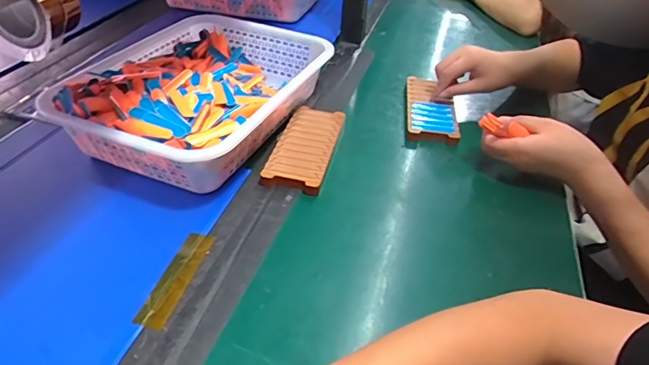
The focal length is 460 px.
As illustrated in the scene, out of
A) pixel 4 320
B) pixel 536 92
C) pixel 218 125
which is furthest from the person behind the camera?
pixel 536 92

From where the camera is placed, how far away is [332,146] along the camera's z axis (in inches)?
23.88

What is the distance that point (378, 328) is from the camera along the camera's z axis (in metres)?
0.416

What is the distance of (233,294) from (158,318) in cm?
6.8

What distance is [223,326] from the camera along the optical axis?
0.406 meters

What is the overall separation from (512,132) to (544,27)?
1.640 ft

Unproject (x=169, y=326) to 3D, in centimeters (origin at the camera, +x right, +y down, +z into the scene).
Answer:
(-13.6, 12.6, 40.4)

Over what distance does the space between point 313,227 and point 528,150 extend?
27.9 centimetres

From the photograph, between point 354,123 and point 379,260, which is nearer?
point 379,260

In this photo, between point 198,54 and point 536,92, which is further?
point 536,92

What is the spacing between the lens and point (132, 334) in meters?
0.399

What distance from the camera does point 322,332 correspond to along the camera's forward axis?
0.413m

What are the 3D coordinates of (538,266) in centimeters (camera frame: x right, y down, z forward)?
(23.5, 9.2, 50.3)

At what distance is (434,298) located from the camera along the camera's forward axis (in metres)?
0.447

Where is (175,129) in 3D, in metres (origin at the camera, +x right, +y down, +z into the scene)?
(-0.161, -0.057, 0.495)

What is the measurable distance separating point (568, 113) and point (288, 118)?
2.983ft

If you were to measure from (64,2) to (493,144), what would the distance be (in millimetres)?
564

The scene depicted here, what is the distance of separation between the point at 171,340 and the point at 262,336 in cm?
7.8

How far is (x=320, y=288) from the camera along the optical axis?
0.447 metres

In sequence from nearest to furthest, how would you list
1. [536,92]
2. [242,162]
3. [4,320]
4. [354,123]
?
1. [4,320]
2. [242,162]
3. [354,123]
4. [536,92]

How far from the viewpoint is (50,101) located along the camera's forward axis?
533mm

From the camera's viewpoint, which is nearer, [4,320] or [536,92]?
[4,320]

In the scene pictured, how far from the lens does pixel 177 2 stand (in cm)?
95.6
